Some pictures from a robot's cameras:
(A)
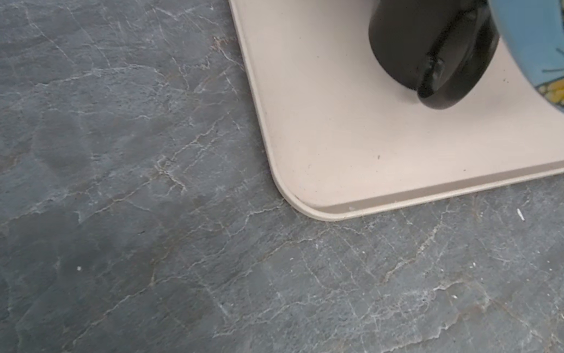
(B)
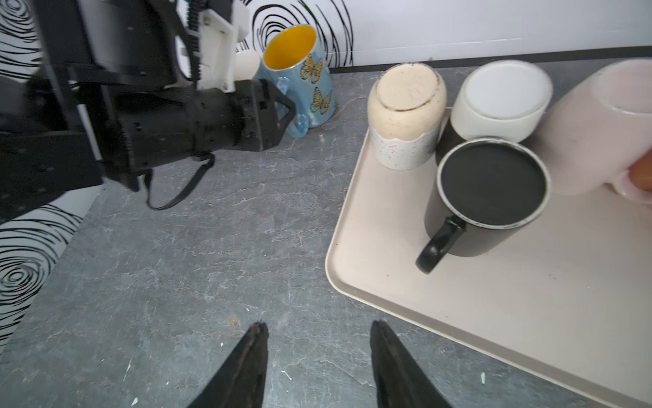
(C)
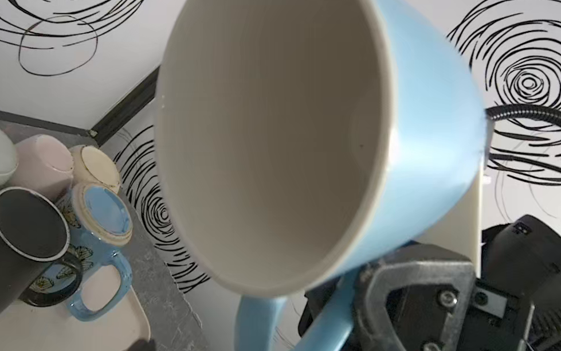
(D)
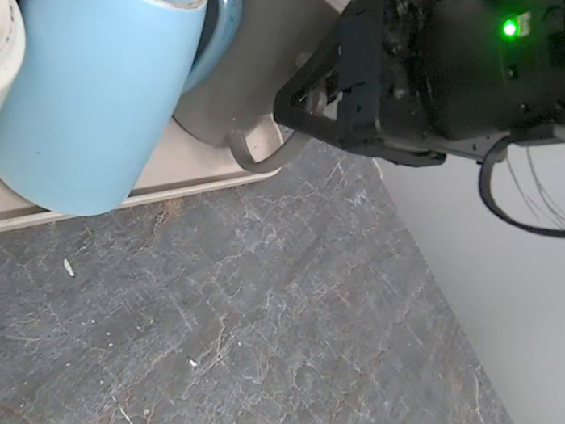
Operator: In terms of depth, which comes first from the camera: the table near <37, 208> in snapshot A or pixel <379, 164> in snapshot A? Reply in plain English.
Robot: Should be the table near <37, 208> in snapshot A.
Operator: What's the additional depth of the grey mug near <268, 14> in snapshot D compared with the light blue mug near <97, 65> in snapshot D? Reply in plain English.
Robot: Just about 0.098 metres.
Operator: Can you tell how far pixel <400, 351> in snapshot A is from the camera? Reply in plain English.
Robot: It's roughly 0.194 metres from the lens.
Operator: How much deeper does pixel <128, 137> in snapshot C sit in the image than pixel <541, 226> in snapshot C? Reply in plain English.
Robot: 0.556 metres farther.
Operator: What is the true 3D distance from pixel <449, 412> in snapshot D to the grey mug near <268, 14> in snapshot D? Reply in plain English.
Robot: That's roughly 0.308 metres.
